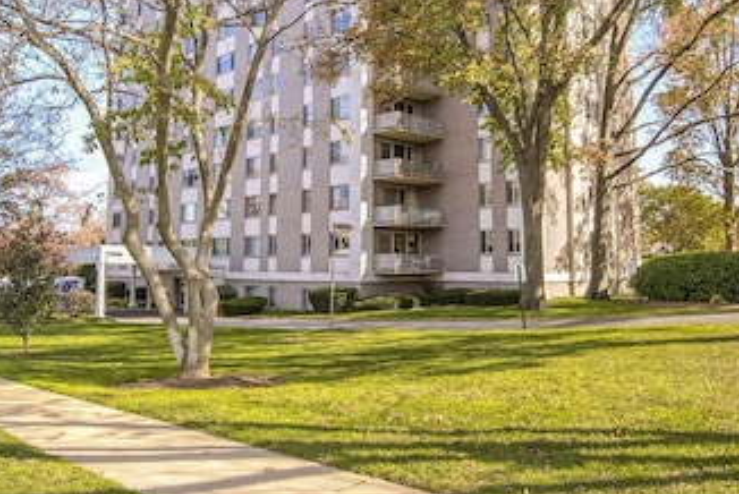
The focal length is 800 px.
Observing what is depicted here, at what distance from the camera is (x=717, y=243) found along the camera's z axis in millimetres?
40120

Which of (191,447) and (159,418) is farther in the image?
(159,418)

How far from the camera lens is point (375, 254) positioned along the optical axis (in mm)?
37320

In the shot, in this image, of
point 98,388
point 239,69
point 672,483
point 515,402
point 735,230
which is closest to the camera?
point 672,483

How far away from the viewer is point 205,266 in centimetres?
1280

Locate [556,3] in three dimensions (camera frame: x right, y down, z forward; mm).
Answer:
(2831, -3690, 11851)

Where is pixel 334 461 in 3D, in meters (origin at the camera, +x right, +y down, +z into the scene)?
(-0.30, 1.83, 7.10)

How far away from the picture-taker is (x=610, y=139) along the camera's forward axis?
86.7 ft

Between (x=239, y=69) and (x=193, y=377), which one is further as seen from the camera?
(x=239, y=69)

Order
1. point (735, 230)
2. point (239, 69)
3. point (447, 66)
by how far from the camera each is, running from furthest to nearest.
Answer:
point (239, 69) → point (735, 230) → point (447, 66)

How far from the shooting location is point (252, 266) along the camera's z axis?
141 feet

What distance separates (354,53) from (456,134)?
14168 mm

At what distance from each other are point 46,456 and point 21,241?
1305 cm

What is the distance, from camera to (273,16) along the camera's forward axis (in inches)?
474

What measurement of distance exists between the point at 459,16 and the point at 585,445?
1417 centimetres

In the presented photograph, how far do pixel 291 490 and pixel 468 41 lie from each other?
19334 mm

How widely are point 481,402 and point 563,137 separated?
61.5ft

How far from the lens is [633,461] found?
653 cm

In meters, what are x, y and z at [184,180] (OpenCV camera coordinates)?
(-11.04, -4.08, 48.45)

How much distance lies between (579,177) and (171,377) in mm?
26453

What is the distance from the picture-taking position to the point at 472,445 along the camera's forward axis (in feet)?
24.2

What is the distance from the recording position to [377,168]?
37.2 meters

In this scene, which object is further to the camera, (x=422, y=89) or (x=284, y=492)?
(x=422, y=89)
